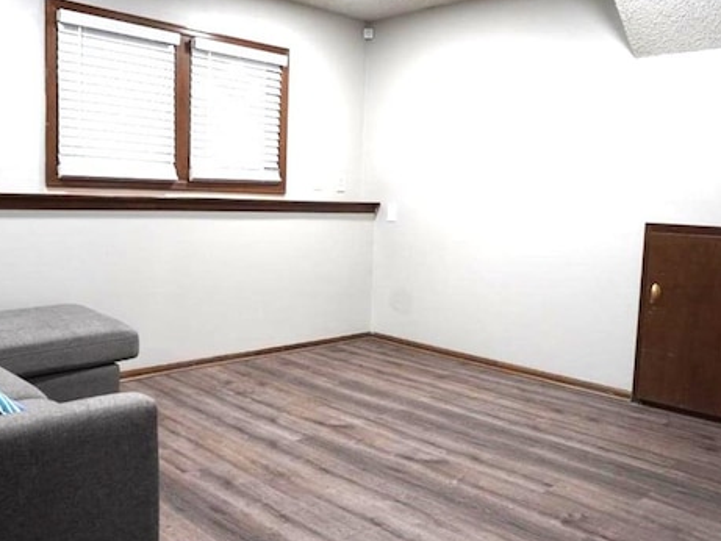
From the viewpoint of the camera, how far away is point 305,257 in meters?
4.86

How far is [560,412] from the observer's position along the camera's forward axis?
367 centimetres

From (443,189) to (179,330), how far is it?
2.09 meters

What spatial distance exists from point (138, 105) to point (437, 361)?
102 inches

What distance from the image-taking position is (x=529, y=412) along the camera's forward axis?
364 cm

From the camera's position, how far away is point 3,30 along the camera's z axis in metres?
3.30

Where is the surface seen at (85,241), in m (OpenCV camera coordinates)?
(-1.56, -0.16, 3.66)

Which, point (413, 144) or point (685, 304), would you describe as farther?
point (413, 144)

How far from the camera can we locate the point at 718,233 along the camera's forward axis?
3607 millimetres

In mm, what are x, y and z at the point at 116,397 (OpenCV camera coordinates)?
(-599, 313, 1596)

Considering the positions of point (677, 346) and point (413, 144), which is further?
point (413, 144)

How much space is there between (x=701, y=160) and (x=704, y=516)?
1945 mm

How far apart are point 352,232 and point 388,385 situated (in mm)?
1523

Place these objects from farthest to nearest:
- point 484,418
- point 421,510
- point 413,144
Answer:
point 413,144 > point 484,418 > point 421,510

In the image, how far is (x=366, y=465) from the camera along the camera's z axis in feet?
9.22

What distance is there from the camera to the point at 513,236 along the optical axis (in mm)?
4435

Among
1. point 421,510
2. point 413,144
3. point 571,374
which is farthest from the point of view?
point 413,144

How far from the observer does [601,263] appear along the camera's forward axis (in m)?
4.04

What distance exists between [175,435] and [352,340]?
7.79ft

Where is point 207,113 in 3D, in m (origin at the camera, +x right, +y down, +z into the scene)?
(-0.99, -1.02, 4.23)

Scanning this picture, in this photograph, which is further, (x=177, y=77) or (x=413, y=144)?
(x=413, y=144)

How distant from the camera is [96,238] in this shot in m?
3.71

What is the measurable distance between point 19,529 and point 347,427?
1.98 meters
